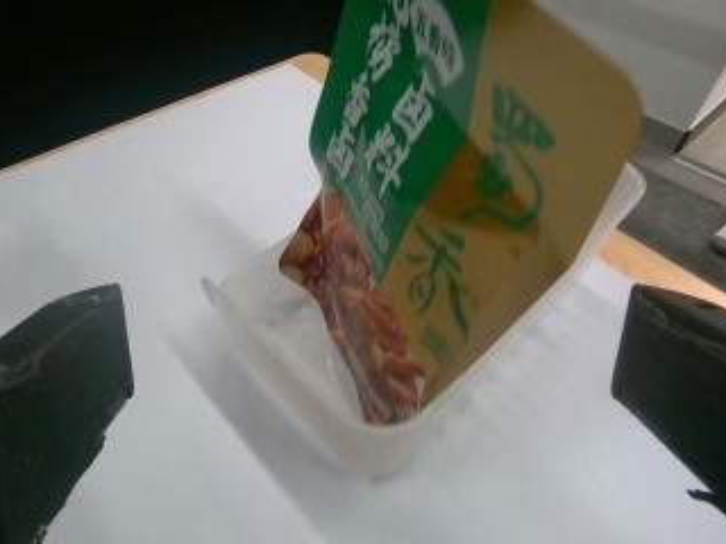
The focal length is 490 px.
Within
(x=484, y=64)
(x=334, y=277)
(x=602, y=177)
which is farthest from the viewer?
(x=334, y=277)

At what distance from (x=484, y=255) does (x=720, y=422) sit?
0.098m

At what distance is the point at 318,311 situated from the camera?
33.6 cm

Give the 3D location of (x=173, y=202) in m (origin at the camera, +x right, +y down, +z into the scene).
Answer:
(-0.159, -0.058, 0.403)

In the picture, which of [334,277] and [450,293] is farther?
[334,277]

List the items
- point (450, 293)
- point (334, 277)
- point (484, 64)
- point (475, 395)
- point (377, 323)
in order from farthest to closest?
point (475, 395), point (334, 277), point (377, 323), point (450, 293), point (484, 64)

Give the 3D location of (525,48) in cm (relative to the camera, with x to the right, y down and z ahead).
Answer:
(4.2, -5.8, 13.0)

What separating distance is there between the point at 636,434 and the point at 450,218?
0.205m

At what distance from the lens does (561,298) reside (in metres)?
0.352

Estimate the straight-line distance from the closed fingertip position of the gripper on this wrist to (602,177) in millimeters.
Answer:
64

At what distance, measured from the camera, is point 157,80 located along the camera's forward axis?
1.229m

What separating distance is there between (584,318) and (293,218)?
224 millimetres

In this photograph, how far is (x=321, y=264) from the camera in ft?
1.062

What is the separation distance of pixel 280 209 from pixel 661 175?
148.0 cm

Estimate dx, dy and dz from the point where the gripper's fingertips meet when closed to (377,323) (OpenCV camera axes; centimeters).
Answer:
(0.6, 1.7, 12.0)

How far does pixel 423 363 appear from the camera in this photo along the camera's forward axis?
21.4cm

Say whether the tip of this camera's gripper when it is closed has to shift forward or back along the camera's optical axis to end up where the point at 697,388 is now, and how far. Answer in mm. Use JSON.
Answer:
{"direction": "back", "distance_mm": 40}

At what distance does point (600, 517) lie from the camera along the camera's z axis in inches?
10.31

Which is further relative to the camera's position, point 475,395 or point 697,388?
point 475,395

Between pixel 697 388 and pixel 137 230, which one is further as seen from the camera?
pixel 137 230

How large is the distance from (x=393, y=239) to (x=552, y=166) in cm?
8.4

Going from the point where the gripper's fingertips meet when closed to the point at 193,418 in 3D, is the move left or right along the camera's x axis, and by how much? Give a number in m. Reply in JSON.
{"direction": "left", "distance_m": 0.101}

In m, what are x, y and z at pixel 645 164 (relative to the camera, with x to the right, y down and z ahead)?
(0.851, -0.327, 1.549)

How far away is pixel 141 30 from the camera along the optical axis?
3.704ft

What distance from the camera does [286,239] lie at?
1.009 feet

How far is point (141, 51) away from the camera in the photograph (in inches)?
45.56

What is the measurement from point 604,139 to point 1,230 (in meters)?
0.434
